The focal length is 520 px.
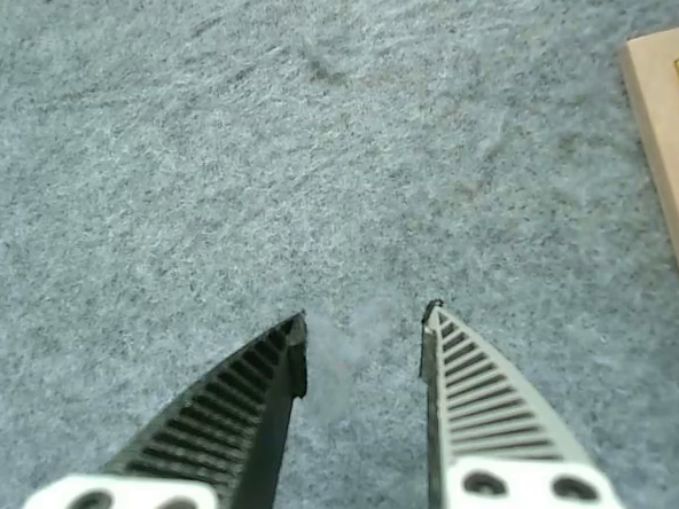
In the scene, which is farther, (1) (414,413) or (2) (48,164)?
(2) (48,164)

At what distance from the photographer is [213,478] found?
80 millimetres

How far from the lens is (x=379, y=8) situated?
176mm

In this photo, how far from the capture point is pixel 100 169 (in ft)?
0.624

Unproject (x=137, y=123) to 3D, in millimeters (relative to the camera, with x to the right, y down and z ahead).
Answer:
(-75, -48, 191)

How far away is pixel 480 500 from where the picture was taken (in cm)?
7.2

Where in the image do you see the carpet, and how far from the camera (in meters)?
[198,148], 0.182 meters

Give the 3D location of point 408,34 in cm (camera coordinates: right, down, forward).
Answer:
(2.3, -7.2, 17.1)

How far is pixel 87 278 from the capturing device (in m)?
0.180

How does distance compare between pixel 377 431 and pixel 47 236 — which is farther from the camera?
pixel 47 236

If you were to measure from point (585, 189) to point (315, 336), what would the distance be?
0.088 metres

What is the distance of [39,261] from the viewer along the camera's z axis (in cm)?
18.7

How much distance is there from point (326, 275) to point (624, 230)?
0.276 ft

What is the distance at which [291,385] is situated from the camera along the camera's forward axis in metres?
0.119

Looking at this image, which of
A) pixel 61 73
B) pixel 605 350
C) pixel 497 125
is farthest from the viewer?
pixel 61 73

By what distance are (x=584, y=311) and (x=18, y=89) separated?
0.731 ft

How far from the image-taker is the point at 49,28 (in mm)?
213

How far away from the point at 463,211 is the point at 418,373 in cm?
4.9
